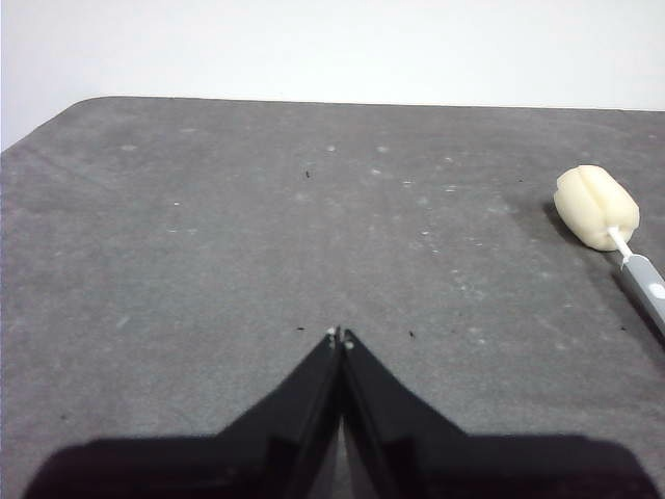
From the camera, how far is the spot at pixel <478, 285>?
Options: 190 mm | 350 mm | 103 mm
350 mm
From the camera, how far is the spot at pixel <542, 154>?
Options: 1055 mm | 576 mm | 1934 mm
576 mm
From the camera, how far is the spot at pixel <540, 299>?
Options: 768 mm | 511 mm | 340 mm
340 mm
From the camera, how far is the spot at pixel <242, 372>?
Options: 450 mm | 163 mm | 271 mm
271 mm
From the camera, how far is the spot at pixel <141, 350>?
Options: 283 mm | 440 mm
283 mm
